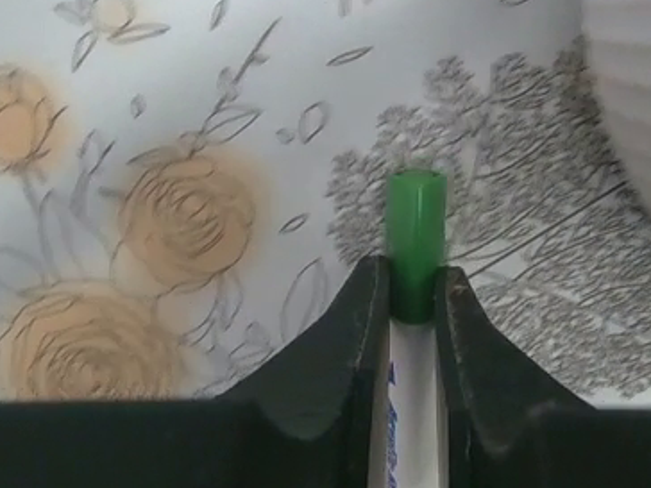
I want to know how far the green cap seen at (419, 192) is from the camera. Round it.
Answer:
14 centimetres
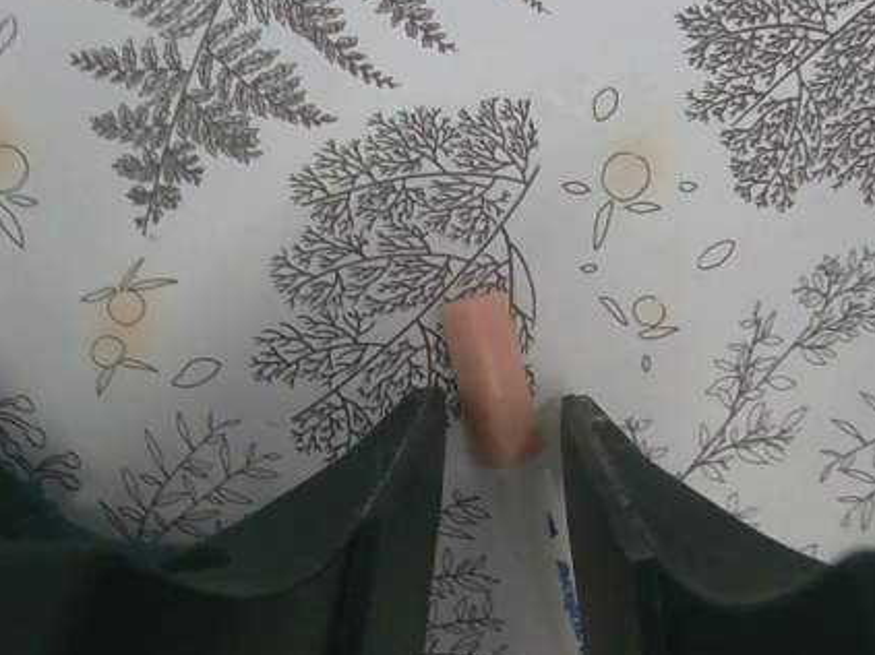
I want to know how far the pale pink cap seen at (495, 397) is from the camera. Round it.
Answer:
15 centimetres
